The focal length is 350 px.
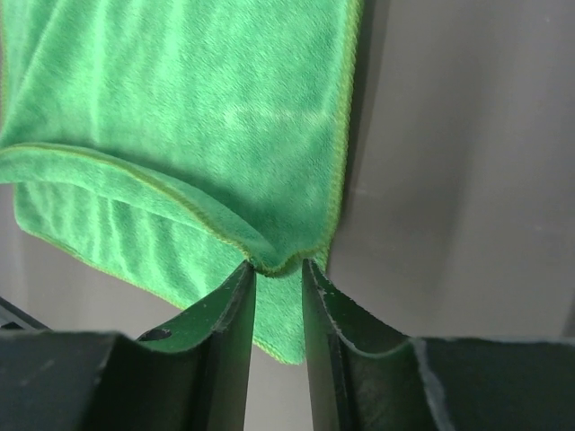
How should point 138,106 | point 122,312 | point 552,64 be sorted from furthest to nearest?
point 122,312 > point 138,106 > point 552,64

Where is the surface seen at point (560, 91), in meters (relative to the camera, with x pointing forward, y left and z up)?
(0.115, -0.090, 0.042)

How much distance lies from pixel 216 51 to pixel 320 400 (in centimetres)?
16.1

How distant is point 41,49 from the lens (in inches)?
9.18

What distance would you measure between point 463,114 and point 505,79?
17 mm

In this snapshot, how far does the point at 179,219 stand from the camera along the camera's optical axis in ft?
0.637

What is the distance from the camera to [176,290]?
0.222 metres

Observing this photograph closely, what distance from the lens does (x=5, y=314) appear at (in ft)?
1.213

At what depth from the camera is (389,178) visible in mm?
148

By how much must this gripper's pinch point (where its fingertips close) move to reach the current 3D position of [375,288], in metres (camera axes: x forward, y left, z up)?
(0.012, -0.044, -0.012)

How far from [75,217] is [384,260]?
23.1 centimetres

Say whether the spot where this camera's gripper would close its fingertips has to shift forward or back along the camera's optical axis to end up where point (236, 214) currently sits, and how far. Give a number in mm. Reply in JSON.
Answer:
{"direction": "forward", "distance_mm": 35}

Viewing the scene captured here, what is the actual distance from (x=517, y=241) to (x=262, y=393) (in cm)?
16.0

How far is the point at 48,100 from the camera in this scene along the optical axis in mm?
242

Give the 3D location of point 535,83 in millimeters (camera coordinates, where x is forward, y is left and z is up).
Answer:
(117, -84, 46)

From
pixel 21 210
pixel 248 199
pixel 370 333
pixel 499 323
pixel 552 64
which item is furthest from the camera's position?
pixel 21 210

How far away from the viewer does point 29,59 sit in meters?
0.250

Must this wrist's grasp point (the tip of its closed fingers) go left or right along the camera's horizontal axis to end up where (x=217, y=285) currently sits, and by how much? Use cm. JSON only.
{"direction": "left", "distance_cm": 3.6}

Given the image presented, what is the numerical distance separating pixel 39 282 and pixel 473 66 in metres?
0.380

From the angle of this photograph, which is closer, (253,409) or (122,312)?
(253,409)

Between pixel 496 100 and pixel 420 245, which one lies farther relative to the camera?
pixel 420 245

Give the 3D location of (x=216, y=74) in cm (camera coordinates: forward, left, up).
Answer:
(17.6, 3.6, 7.2)

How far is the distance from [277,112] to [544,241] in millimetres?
119

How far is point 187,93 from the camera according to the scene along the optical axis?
0.612 feet

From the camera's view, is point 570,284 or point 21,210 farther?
point 21,210

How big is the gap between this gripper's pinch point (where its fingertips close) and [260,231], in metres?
0.034

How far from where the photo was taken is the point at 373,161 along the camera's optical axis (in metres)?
0.150
